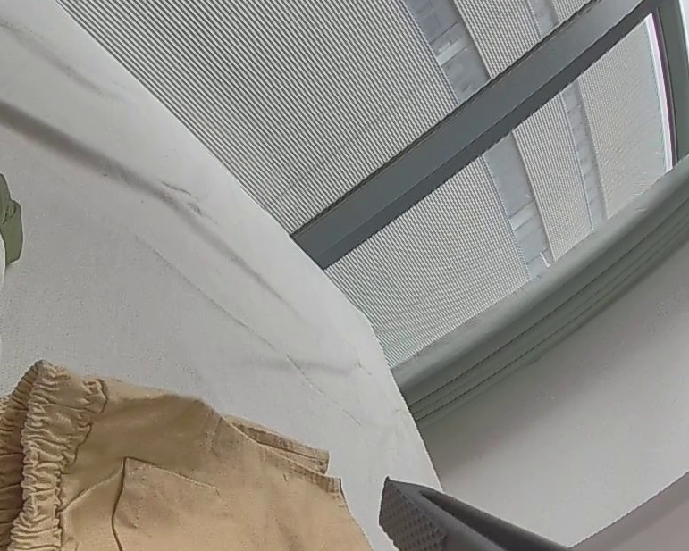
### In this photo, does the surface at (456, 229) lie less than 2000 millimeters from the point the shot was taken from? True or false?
True.

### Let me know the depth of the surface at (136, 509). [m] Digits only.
0.186

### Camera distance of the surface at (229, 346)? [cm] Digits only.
50.5

